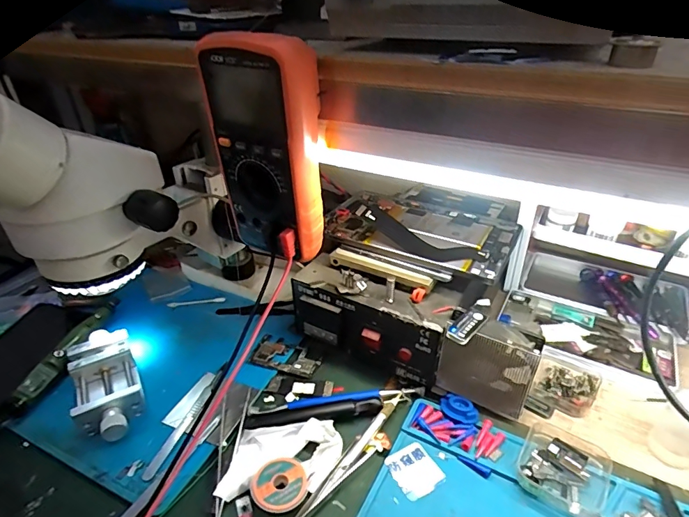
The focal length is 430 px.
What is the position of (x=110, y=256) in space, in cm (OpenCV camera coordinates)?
(-20.4, -0.2, 37.1)

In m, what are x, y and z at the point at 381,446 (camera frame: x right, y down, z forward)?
(0.032, 0.164, 0.370)

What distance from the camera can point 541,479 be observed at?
1.104ft

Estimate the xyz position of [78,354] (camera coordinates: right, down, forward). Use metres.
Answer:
(-0.269, 0.097, 0.430)

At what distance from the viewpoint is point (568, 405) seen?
1.330 ft

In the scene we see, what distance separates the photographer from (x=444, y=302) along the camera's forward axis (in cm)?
40.8

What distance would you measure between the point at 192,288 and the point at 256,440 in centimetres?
26.4

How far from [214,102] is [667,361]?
50.4 centimetres

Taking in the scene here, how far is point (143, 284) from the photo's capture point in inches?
22.89

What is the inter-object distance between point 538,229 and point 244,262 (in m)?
0.367

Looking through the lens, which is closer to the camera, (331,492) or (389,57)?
(389,57)

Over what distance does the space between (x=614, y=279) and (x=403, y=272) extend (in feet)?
1.067

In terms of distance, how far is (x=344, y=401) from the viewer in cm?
40.0

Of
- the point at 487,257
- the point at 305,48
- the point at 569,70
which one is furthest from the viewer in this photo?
the point at 487,257

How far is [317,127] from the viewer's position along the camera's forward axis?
32.8 centimetres

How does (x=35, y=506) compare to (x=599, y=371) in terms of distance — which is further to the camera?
(x=599, y=371)

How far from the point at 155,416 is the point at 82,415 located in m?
0.060

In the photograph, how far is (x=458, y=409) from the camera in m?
0.390

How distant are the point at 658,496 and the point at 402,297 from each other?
0.820 feet

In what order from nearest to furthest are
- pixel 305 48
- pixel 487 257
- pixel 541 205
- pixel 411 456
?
pixel 305 48, pixel 411 456, pixel 487 257, pixel 541 205

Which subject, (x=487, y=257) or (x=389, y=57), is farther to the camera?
(x=487, y=257)

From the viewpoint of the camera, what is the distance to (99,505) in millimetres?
334

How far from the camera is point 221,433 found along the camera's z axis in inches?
15.18
